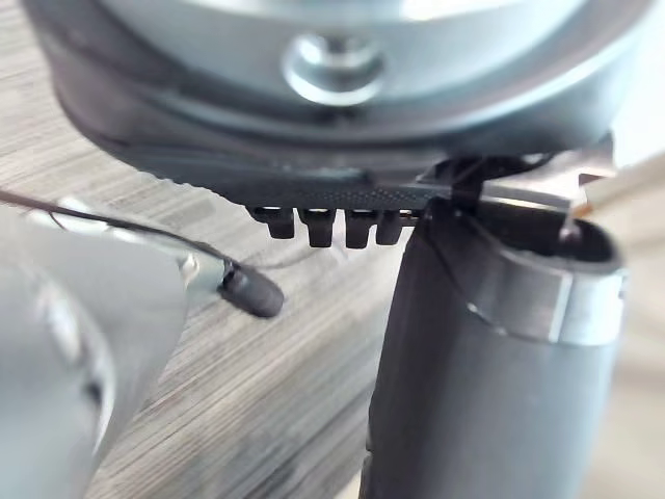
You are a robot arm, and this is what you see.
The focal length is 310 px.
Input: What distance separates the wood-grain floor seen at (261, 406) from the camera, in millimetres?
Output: Looks like 546mm.
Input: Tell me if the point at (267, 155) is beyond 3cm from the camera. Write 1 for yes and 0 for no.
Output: 1
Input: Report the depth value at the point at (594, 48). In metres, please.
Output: Around 0.041m.
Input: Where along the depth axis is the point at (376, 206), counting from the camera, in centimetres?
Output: It's 8.5cm away.
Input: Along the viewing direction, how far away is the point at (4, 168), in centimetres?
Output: Maybe 47.9cm.
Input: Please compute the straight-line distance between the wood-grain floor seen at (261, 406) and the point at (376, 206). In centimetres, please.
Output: approx 55.4cm
